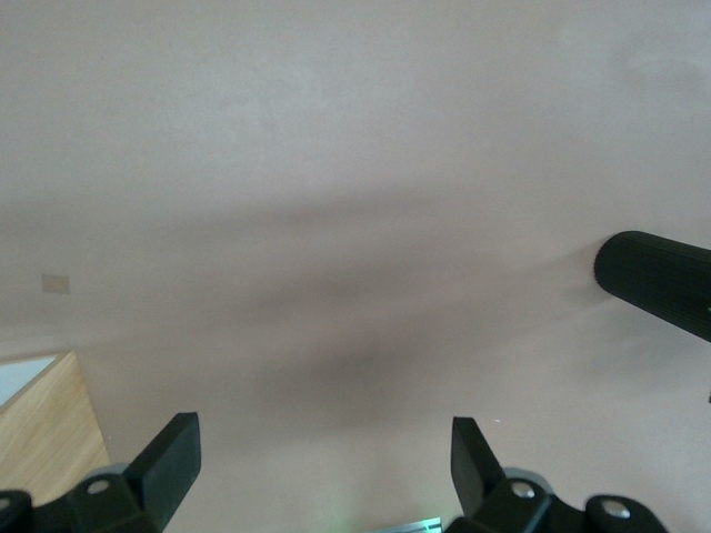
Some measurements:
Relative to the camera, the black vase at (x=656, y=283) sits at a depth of 19 in.
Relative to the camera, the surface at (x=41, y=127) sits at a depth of 18 in.
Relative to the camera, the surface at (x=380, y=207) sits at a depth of 21 in.
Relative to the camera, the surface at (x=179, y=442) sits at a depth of 5 in.
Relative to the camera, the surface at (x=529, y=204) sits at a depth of 22 in.
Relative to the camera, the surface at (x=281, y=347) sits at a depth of 22 in.
